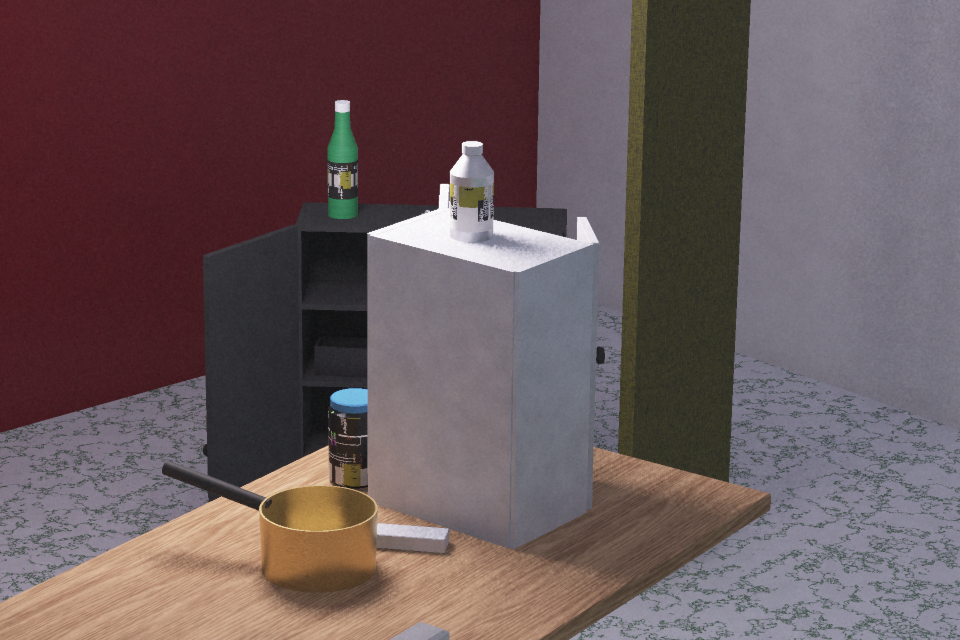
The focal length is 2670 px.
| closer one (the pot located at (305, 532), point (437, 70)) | pot located at (305, 532) |
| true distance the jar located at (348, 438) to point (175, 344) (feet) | 8.8 |
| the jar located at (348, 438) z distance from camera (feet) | 13.5 |
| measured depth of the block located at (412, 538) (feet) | 12.9 |
